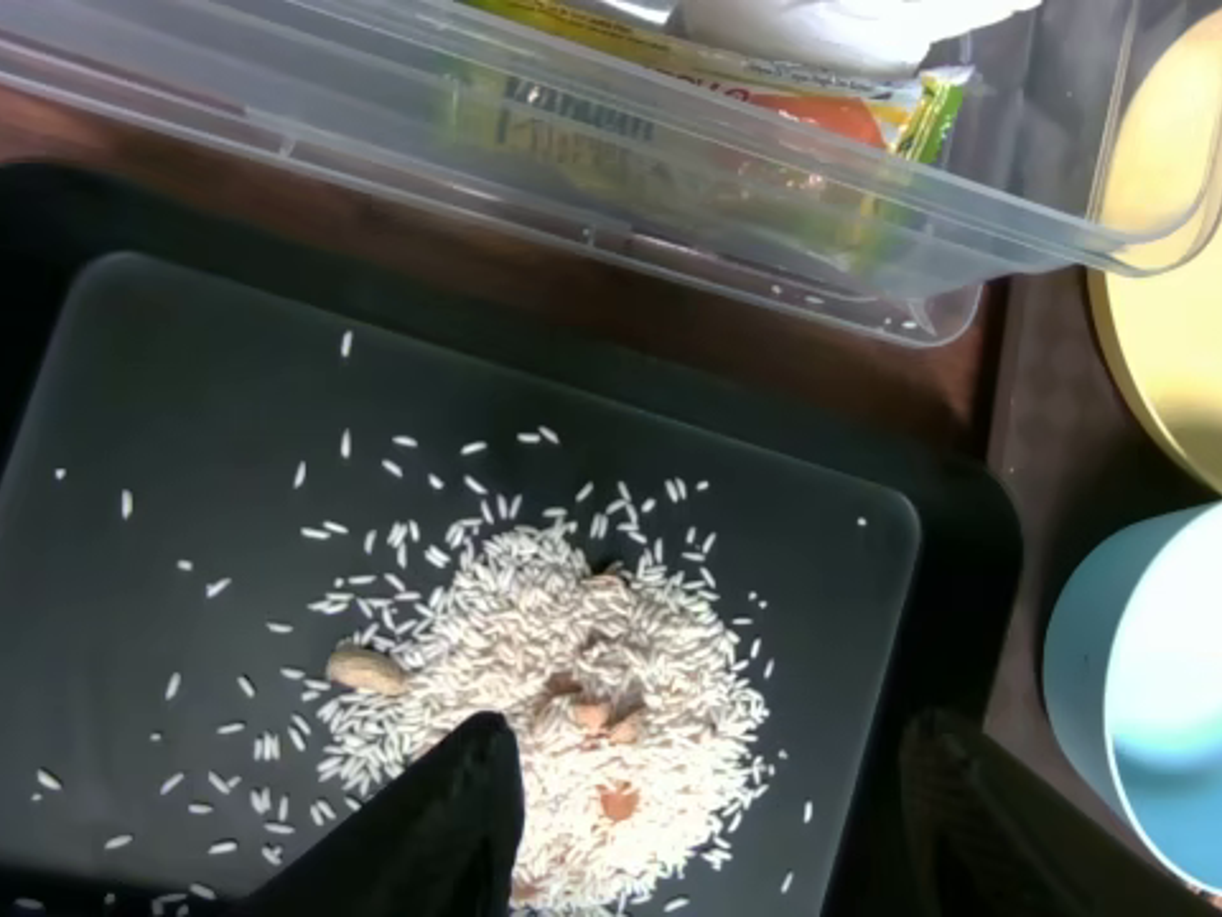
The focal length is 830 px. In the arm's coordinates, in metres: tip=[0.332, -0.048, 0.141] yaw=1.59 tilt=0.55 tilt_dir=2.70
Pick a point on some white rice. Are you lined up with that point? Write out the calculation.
White rice: at (551, 668)
Where the gripper would land: (564, 592)
Offset right in the image: about -0.004 m
Offset up in the image: about -0.021 m
Image right, in the arm's axes = (cos(yaw), sin(yaw)) = (cos(1.59), sin(1.59)) = (-0.019, 1.000)
Image up, in the arm's axes = (-sin(yaw), cos(yaw)) = (-1.000, -0.019)
Move = offset right * image right + offset up * image up = -0.004 * (-0.019, 1.000) + (-0.021) * (-1.000, -0.019) = (0.021, -0.004) m
Target = tip + move = (0.332, -0.048) + (0.021, -0.004) = (0.353, -0.052) m
Distance to move = sqrt(0.021^2 + (-0.004)^2) = 0.021 m
Lined up (within 0.02 m)? 0.021 >= 0.02, so no
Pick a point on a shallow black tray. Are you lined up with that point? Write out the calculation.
Shallow black tray: at (87, 332)
Where the gripper would land: (564, 592)
Offset right in the image: about -0.122 m
Offset up in the image: about 0.068 m
Image right, in the arm's axes = (cos(yaw), sin(yaw)) = (cos(1.59), sin(1.59)) = (-0.019, 1.000)
Image up, in the arm's axes = (-sin(yaw), cos(yaw)) = (-1.000, -0.019)
Move = offset right * image right + offset up * image up = -0.122 * (-0.019, 1.000) + 0.068 * (-1.000, -0.019) = (-0.066, -0.123) m
Target = tip + move = (0.332, -0.048) + (-0.066, -0.123) = (0.266, -0.171) m
Distance to move = sqrt((-0.066)^2 + (-0.123)^2) = 0.140 m
Lined up (within 0.02 m)? 0.140 >= 0.02, so no
